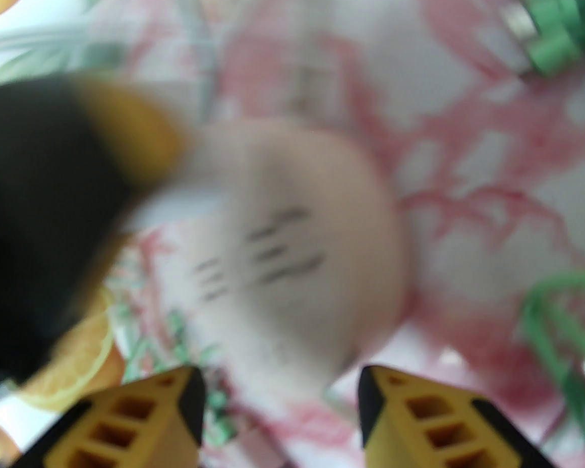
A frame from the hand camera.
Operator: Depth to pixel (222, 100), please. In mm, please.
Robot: I'd estimate 152 millimetres.
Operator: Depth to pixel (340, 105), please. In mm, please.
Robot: I'd estimate 105 millimetres.
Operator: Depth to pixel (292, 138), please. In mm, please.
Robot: I'd estimate 88 millimetres.
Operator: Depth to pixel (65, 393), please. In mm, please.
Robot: I'd estimate 455 millimetres.
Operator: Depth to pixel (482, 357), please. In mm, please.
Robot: I'd estimate 85 millimetres.
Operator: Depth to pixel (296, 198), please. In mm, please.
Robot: I'd estimate 84 millimetres.
